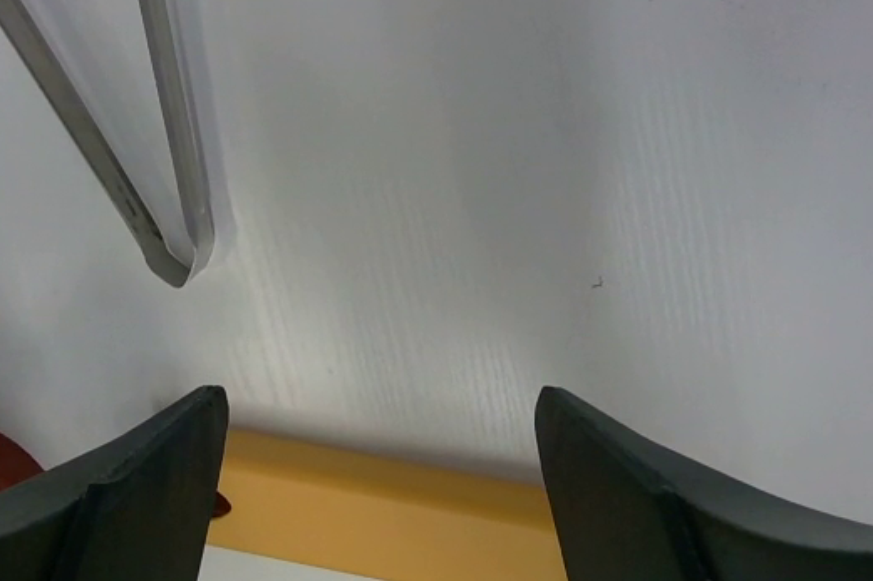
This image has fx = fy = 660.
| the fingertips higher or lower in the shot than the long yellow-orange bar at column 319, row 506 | higher |
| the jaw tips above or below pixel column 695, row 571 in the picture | above |
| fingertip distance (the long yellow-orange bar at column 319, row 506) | 5.7 inches |
